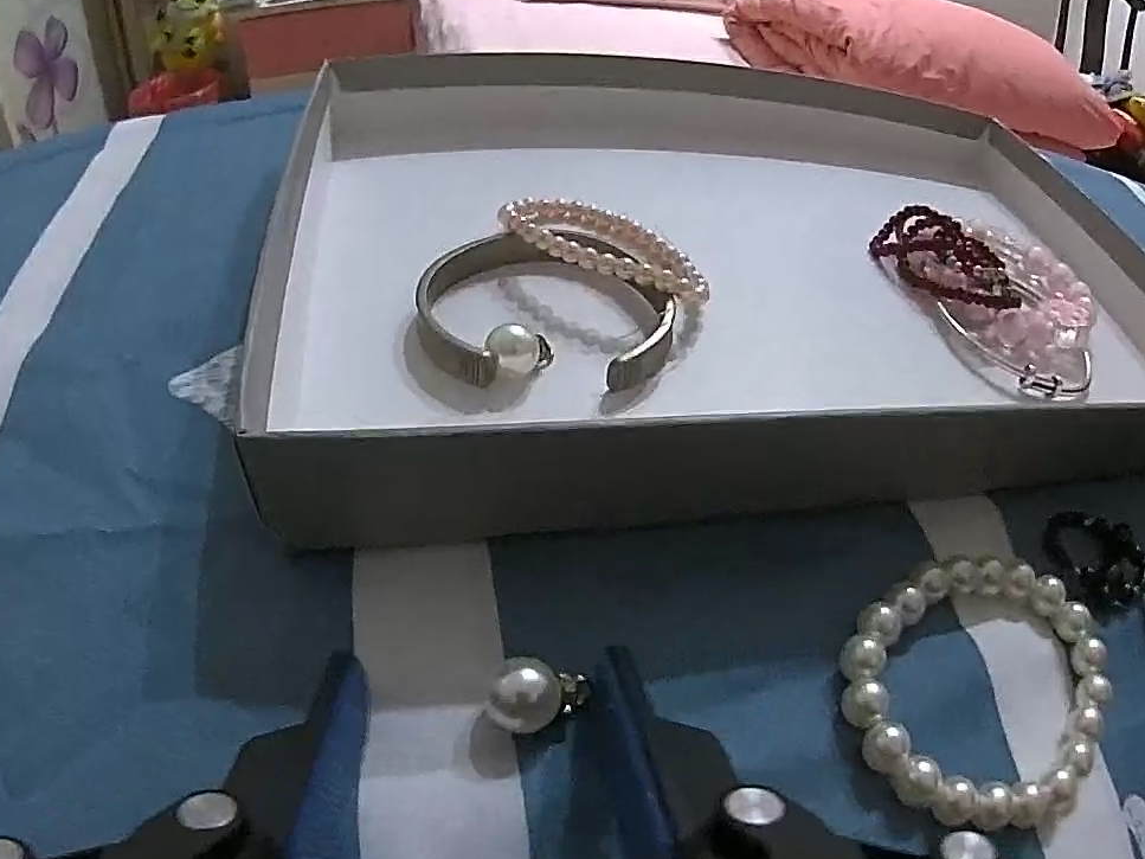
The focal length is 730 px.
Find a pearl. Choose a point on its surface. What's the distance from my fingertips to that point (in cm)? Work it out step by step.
Where the fingertips would meet: pixel (480, 677), depth ≈ 13.1 cm
Pearl: pixel (526, 692), depth ≈ 12.0 cm
Forward = object depth − fingertip depth = 12.0 − 13.1 = -1.1 cm
Right of the fingertips ≈ 0.8 cm
Down from the fingertips ≈ 0.0 cm
Total distance = √(forward² + right² + down²) = √((-1.1)² + 0.8² + 0.0²) = 1.4 cm
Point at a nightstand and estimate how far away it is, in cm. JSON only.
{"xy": [282, 40], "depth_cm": 155.0}
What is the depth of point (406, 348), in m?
0.184
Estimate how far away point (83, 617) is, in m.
0.135
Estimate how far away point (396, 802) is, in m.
0.115
